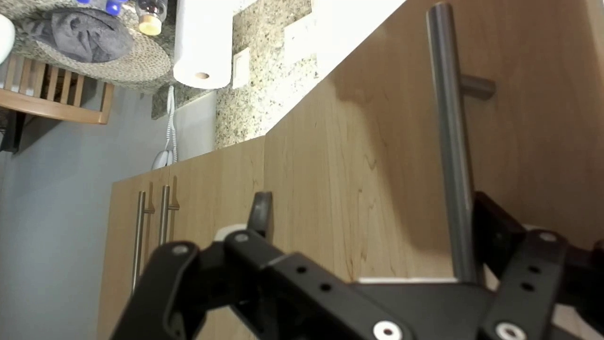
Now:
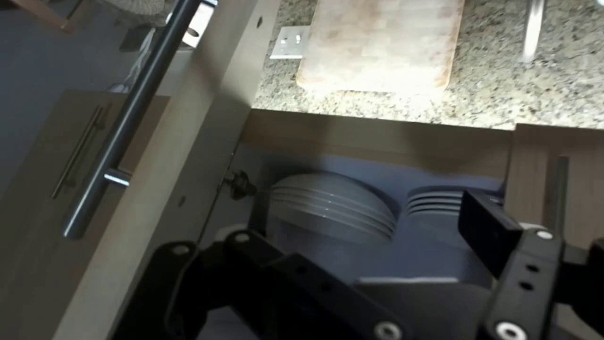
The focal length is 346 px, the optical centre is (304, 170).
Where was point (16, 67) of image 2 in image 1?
[82, 169]
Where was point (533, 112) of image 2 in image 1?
out of view
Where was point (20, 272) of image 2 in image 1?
out of view
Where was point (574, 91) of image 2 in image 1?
out of view
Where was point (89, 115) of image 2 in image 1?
[138, 202]
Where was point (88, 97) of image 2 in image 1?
[132, 184]
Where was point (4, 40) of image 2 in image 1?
[66, 150]
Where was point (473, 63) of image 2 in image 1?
out of view
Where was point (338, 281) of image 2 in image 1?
on the gripper
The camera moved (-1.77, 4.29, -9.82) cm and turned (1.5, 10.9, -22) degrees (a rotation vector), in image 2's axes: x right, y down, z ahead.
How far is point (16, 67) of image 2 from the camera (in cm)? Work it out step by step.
In image 1: (82, 169)
Lens distortion: small
Without the rotation = (82, 169) rotated by (-1.5, -10.9, 22) degrees = (-4, 69)
Shift in x = -4 - 16 = -20 px
Pixels from centre = -4 - 304 = -308 px
Depth = (focal length * move right - pixels from centre * move ahead) / shift = (346 * (-1.77) - (-308) * (-9.82)) / (-20) = (-612.42 - 3024.56) / (-20) = -3636.98 / (-20) = 181.8 cm
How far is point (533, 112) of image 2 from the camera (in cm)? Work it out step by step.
In image 1: out of view, so can't triangulate
Depth by eye ~ 69.8 cm
